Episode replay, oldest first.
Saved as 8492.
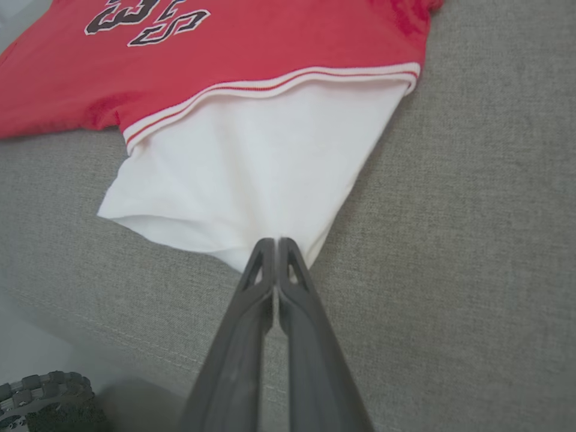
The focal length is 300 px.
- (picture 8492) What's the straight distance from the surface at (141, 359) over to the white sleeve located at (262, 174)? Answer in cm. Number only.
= 11.5
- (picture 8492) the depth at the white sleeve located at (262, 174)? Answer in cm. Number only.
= 13.7
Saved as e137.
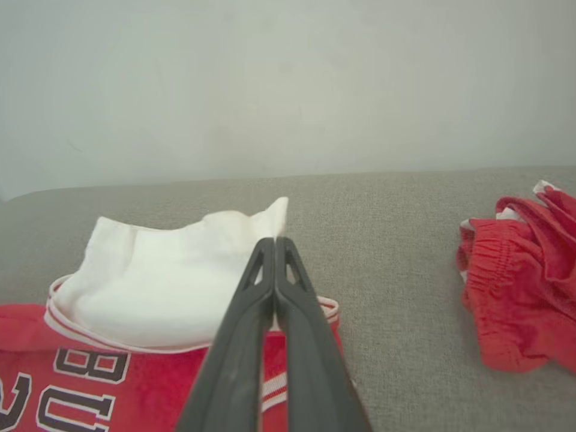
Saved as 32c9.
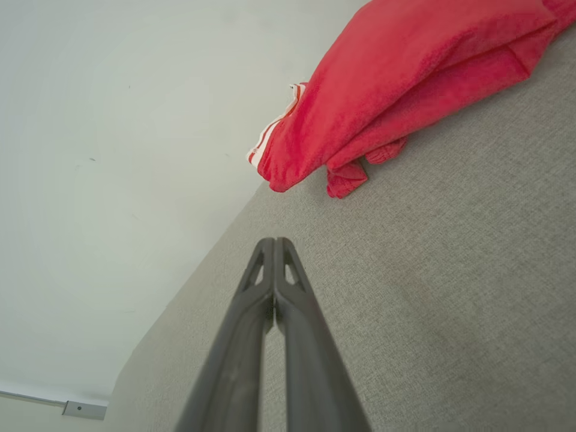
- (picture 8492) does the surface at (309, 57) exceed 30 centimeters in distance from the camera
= No
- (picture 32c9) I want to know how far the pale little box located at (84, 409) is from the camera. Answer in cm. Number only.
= 91.7
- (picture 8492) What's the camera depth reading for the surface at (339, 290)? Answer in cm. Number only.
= 12.3
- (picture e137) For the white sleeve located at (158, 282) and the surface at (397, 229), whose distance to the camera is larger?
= surface at (397, 229)
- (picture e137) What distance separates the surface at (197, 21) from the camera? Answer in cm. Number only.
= 41.2
